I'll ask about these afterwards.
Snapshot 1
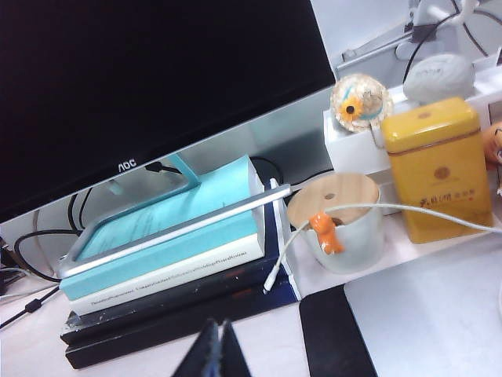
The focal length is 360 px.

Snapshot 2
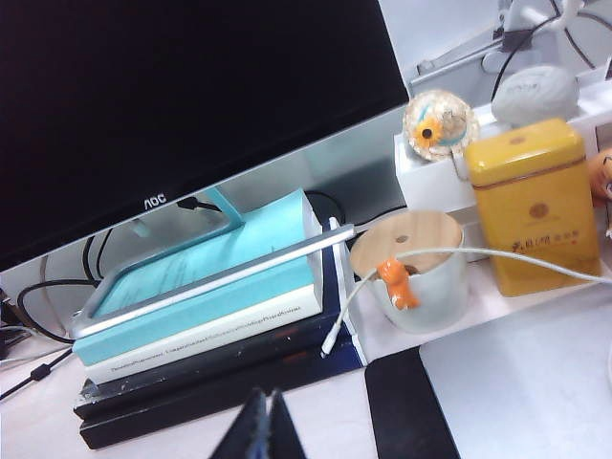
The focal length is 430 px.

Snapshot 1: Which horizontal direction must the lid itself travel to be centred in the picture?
left
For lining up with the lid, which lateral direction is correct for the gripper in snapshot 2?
right
